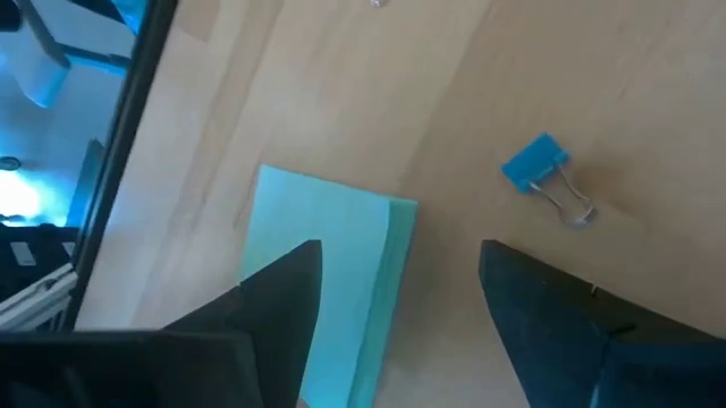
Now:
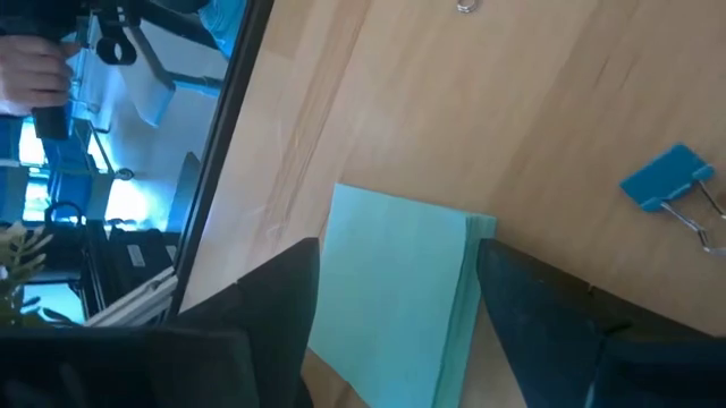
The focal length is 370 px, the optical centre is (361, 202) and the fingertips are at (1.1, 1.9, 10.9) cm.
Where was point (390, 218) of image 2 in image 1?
[317, 202]
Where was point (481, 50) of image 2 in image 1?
[390, 43]
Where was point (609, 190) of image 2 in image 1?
[492, 173]
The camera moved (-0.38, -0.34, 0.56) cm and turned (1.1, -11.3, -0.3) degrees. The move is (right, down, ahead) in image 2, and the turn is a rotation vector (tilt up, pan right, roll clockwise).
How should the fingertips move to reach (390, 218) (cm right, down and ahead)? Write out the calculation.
In image 1: (317, 202)
Lens distortion: small
Corrected for the turn = (317, 202) rotated by (-1.1, 11.3, 0.3) degrees = (390, 209)
Disparity in y = 209 - 218 = -9 px, too small to triangulate
Depth: about 13.8 cm
Right of the camera = (x - centre x) * depth / focal length = (390 - 361) * 13.8 / 370 = 1.1 cm
Down from the camera = (y - centre y) * depth / focal length = (218 - 202) * 13.8 / 370 = 0.6 cm
Offset = (right, down, depth) - fingertips = (1.1, 0.6, 13.8) - (1.1, 1.9, 10.9) = (0.0, -1.3, 2.9) cm
Would the fingertips close on that exact spot? no
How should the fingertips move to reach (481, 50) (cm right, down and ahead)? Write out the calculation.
In image 1: (390, 43)
Lens distortion: small
Corrected for the turn = (390, 43) rotated by (-1.1, 11.3, 0.3) degrees = (466, 46)
Disparity in x = 466 - 481 = -15 px
Pixels from centre = 466 - 361 = 105 px
Depth = (focal length * move right - pixels from centre * move ahead) / disparity = (370 * (-0.38) - 105 * 0.56) / (-15) = (-140.6 - 58.8) / (-15) = -199.4 / (-15) = 13.3 cm
Right of the camera = (x - centre x) * depth / focal length = (481 - 361) * 13.3 / 370 = 4.3 cm
Down from the camera = (y - centre y) * depth / focal length = (50 - 202) * 13.3 / 370 = -5.5 cm
Offset = (right, down, depth) - fingertips = (4.3, -5.5, 13.3) - (1.1, 1.9, 10.9) = (3.2, -7.4, 2.4) cm
Would the fingertips close on that exact spot? no
